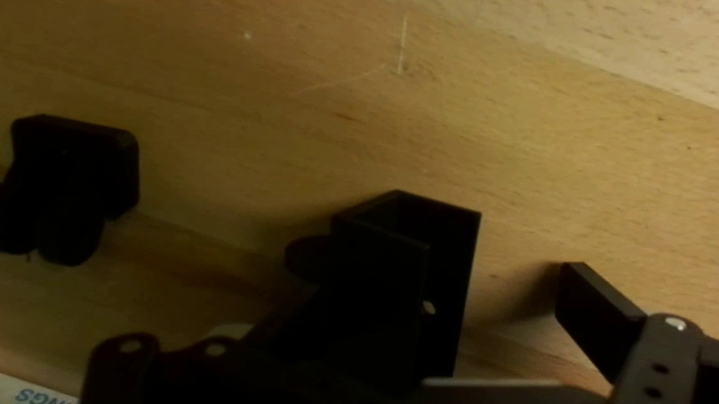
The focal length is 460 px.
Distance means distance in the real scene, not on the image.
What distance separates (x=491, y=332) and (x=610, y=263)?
0.154 ft

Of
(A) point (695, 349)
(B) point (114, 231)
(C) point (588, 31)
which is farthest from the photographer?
(B) point (114, 231)

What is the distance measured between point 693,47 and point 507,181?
0.202 ft

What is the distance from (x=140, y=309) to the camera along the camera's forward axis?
0.18 metres

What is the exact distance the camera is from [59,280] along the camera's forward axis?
183 millimetres

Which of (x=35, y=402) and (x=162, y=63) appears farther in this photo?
(x=35, y=402)

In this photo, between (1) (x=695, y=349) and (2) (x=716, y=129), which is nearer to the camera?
(1) (x=695, y=349)

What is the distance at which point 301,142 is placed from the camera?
0.507ft

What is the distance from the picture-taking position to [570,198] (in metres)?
0.15

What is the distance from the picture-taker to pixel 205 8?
0.14 meters

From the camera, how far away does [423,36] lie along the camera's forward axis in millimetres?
140

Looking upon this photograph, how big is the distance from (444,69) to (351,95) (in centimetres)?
2.9

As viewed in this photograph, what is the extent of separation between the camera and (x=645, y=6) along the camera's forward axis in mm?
132

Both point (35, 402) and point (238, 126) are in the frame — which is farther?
point (35, 402)

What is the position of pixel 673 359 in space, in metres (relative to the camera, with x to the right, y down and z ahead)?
(0.064, 0.032, 0.096)

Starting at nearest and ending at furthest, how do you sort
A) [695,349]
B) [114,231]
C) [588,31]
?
[695,349] → [588,31] → [114,231]

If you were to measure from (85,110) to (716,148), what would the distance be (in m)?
0.20

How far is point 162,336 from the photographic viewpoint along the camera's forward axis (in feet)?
0.61

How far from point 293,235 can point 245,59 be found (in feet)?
0.20

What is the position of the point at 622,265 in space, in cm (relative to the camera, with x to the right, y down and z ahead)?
(8.8, 2.2, 15.7)

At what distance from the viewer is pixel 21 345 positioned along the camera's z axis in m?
0.20

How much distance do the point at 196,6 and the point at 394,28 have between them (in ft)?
0.20

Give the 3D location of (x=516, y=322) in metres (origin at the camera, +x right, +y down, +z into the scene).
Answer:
(0.057, 0.044, 0.168)
